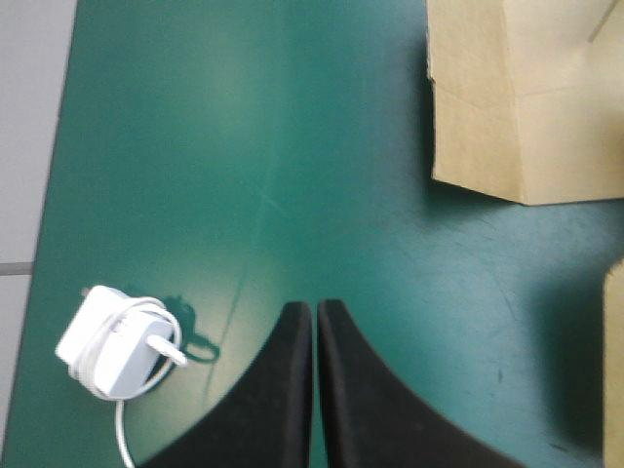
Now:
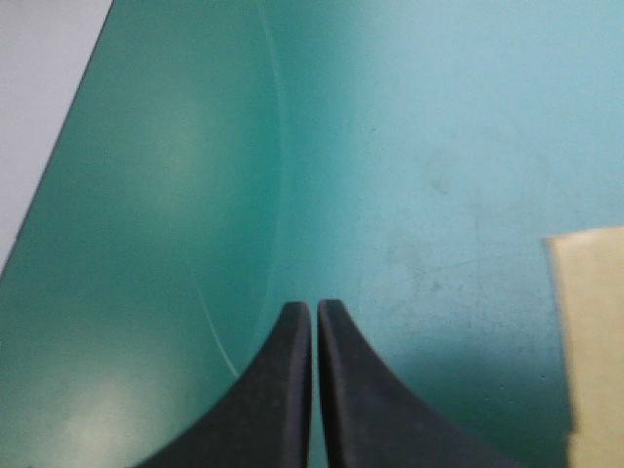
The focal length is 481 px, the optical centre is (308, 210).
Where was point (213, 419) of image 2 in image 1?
on the gripper
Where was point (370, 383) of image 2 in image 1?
on the gripper
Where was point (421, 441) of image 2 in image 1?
on the gripper
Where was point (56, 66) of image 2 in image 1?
out of view
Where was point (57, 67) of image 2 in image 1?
out of view
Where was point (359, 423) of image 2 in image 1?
on the gripper
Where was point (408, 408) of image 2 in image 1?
on the gripper
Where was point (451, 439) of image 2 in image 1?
on the gripper
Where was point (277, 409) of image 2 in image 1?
on the gripper
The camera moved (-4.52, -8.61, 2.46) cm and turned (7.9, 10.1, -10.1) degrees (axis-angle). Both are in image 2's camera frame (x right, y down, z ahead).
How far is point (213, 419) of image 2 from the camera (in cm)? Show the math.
In image 1: it moves with the camera, so can't triangulate
Depth by eye ~ 7.1 cm
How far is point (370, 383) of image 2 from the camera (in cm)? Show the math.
In image 1: it moves with the camera, so can't triangulate
Depth by eye ~ 8.0 cm
